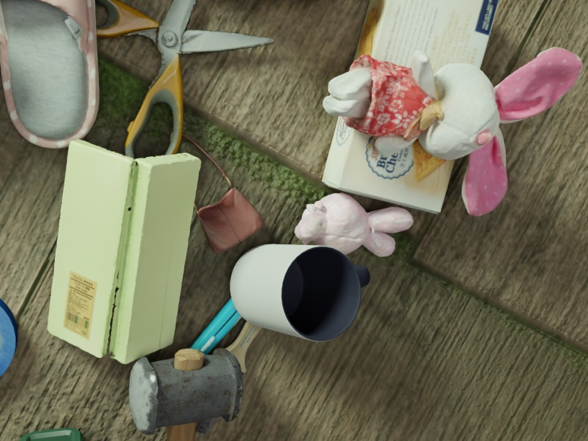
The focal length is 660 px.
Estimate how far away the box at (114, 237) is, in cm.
57.5
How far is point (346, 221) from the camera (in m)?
0.602
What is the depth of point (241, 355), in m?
0.634
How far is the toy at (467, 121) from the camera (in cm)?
54.7
